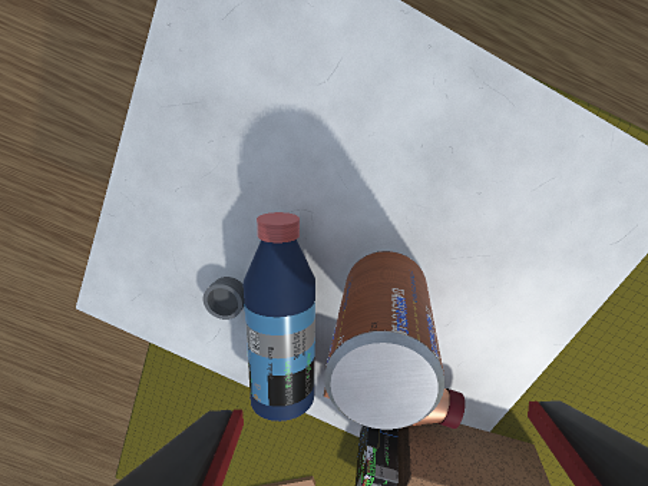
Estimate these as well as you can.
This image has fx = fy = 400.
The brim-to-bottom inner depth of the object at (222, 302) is 0.012 metres.
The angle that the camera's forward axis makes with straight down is 22 degrees.
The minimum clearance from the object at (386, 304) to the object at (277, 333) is 0.021 metres.
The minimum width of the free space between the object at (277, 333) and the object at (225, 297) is 0.010 metres.
